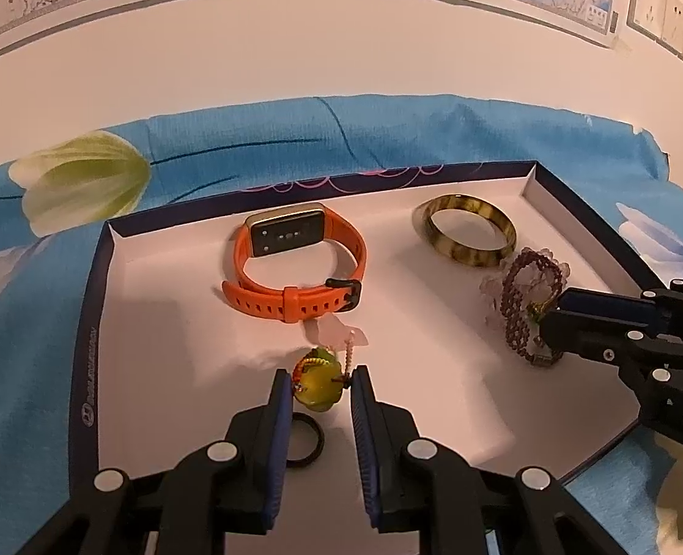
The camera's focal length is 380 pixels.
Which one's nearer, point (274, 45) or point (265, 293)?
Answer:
point (265, 293)
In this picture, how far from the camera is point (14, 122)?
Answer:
7.7 inches
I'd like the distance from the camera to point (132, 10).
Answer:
7.2 inches
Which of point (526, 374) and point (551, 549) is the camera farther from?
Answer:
point (526, 374)
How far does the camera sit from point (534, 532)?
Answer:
2.0 inches
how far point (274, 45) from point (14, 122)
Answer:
8.7 inches
